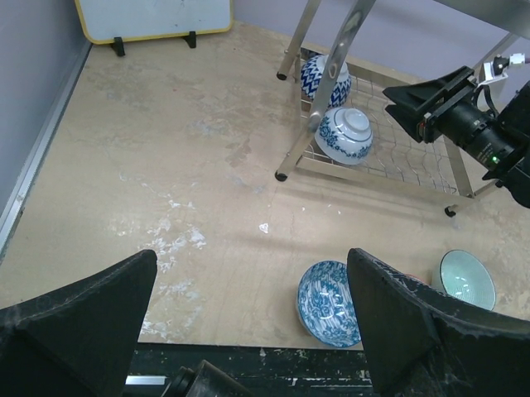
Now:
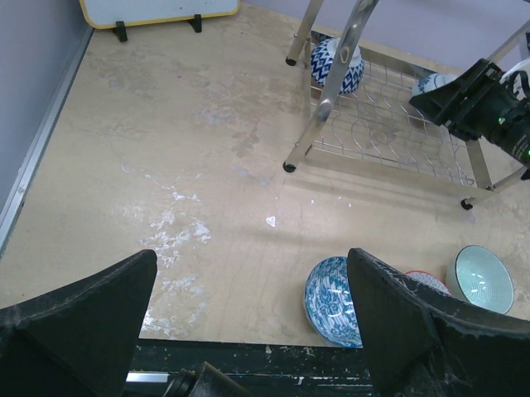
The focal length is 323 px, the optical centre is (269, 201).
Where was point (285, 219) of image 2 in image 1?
[277, 226]
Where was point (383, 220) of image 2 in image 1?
[371, 227]
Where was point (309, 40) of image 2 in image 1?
[299, 57]
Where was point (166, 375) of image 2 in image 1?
[163, 377]
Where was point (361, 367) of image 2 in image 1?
[352, 369]
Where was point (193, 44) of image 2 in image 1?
[188, 59]
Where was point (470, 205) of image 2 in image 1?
[453, 212]
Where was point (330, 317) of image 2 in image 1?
[321, 319]
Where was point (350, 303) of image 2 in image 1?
[341, 305]
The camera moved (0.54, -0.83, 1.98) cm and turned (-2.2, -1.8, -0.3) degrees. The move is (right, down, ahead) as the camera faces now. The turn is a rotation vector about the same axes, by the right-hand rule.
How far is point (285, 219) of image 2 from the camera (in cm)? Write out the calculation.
Match in image 1: (277, 226)
Lens distortion: small
Without the rotation = (277, 226) rotated by (2.2, 1.8, 0.3) degrees = (287, 214)
Disparity in y = 214 - 219 = -5 px, too small to triangulate
Estimated depth ≈ 51.9 cm
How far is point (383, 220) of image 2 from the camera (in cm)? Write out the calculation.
Match in image 1: (371, 227)
Lens distortion: small
Without the rotation = (371, 227) rotated by (2.2, 1.8, 0.3) degrees = (382, 215)
Disparity in y = 215 - 220 = -5 px, too small to triangulate
Estimated depth ≈ 57.6 cm
